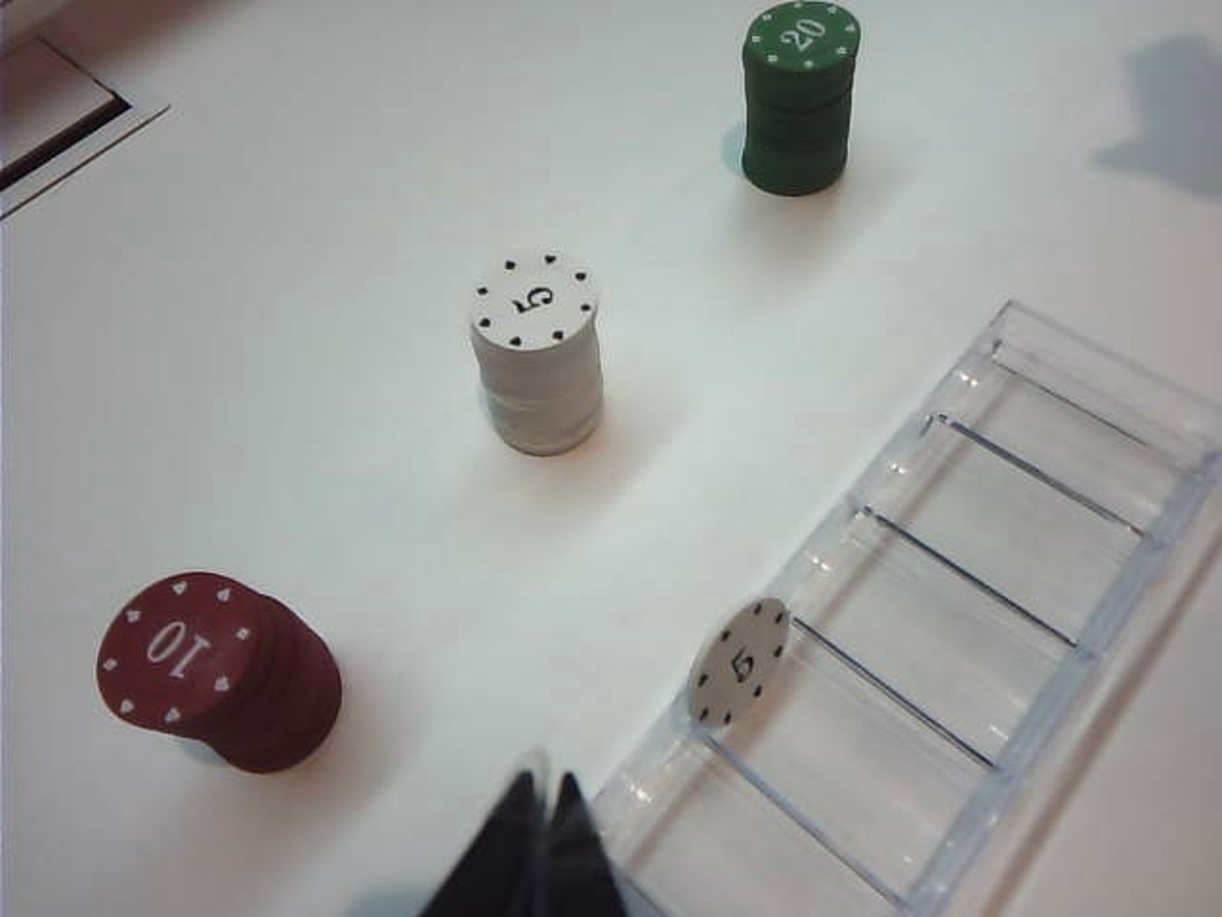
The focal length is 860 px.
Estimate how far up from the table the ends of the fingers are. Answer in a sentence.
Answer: The tool tip's height over the table is 14.3 centimetres.
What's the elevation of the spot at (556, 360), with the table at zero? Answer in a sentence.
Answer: The spot at (556, 360) is 4.4 centimetres above the table.
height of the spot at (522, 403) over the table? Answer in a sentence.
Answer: Measured up from the table, the spot at (522, 403) is at 2.6 centimetres.
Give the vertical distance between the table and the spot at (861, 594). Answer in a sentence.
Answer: Measured up from the table, the spot at (861, 594) is at 0.0 centimetres.
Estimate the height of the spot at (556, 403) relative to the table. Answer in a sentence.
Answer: Relative to the table, the height of the spot at (556, 403) is 2.4 centimetres.
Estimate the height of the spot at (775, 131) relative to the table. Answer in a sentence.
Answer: Relative to the table, the height of the spot at (775, 131) is 2.8 centimetres.
